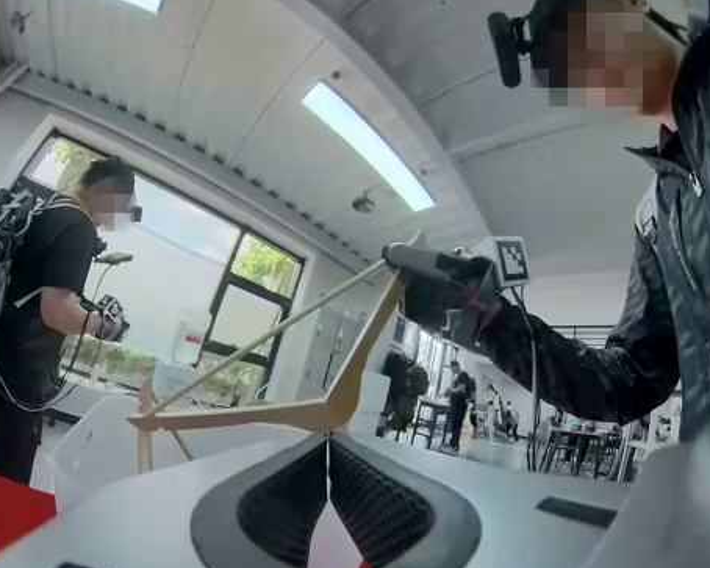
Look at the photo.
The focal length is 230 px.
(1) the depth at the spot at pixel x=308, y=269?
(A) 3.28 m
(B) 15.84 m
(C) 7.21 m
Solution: A
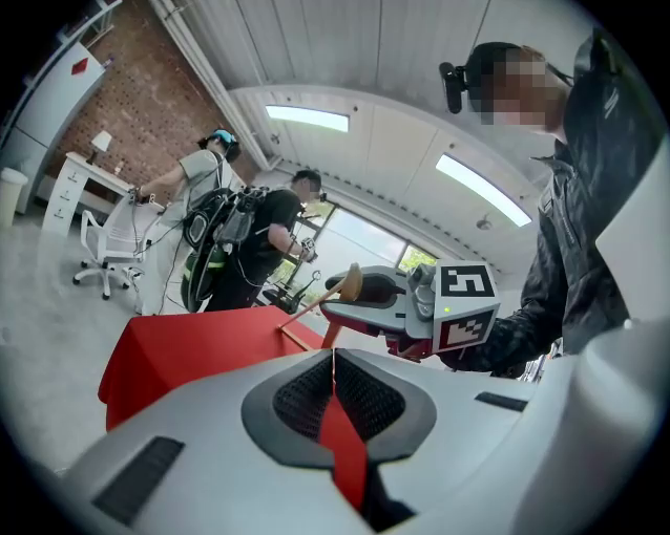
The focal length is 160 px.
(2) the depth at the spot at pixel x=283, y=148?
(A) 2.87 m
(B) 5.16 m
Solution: A
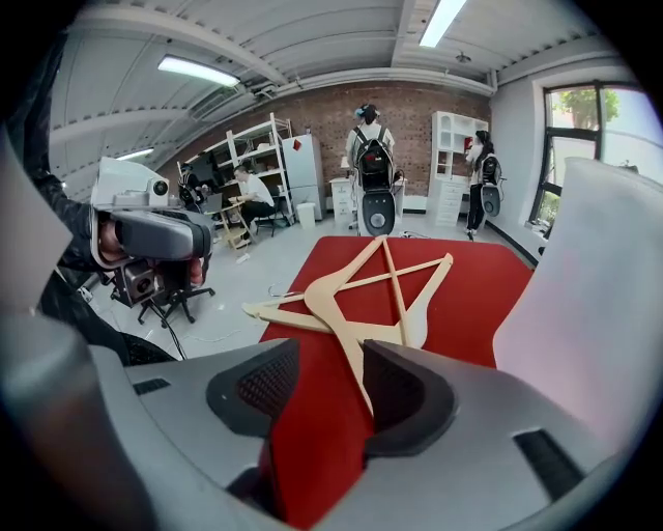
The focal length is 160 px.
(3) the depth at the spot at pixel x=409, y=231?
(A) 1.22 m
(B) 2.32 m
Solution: B
